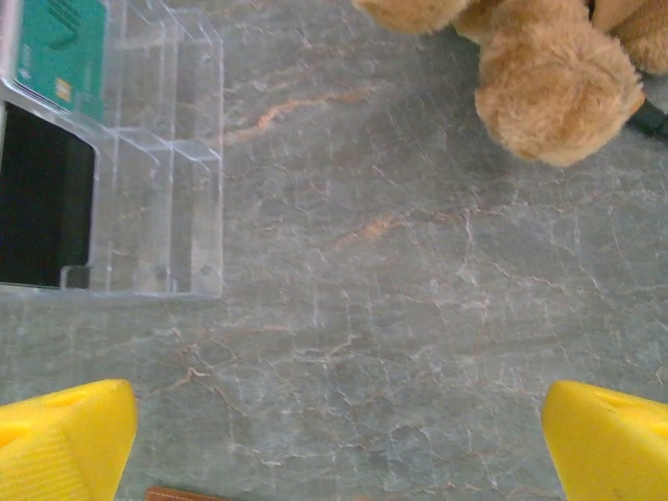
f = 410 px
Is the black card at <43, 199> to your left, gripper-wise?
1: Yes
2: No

1

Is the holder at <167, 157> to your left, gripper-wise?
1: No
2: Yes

2

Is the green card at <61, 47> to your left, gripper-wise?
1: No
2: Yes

2

